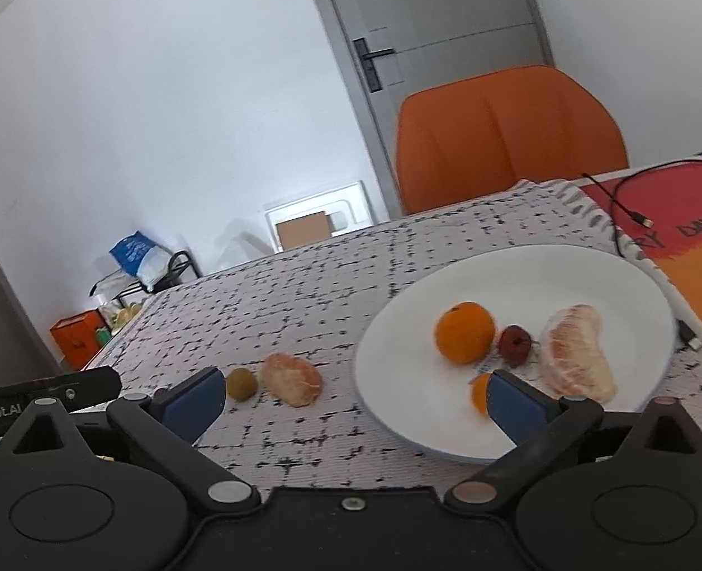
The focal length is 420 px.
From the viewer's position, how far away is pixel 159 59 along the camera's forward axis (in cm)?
158.1

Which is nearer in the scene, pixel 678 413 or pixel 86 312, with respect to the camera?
pixel 678 413

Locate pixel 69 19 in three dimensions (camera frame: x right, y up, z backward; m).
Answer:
(-1.473, 1.363, -1.462)

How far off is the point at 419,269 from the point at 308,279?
0.143 metres

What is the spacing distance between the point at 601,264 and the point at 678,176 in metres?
0.325

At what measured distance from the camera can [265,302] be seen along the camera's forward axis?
19.09 inches

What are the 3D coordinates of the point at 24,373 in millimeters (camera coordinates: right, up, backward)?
(-2188, -612, -2118)

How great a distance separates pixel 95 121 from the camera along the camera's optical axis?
173.1 cm

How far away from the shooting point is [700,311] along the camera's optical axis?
230 millimetres

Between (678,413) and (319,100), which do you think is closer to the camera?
(678,413)

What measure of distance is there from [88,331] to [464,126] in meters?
2.343

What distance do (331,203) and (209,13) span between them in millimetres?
1044

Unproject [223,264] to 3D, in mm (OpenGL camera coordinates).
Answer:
(-565, 90, -1797)

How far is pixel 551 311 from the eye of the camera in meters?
0.282

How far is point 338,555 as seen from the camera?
46 mm

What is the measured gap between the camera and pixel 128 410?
8.0 cm

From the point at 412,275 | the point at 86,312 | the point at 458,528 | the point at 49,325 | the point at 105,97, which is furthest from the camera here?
the point at 49,325

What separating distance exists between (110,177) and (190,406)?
2.225 m

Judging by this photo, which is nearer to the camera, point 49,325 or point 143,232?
point 143,232

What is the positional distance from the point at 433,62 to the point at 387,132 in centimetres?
36.2

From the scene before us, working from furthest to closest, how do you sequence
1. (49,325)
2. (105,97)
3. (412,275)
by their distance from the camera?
(49,325) → (105,97) → (412,275)

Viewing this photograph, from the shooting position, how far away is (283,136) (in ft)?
5.653

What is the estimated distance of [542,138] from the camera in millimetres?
742
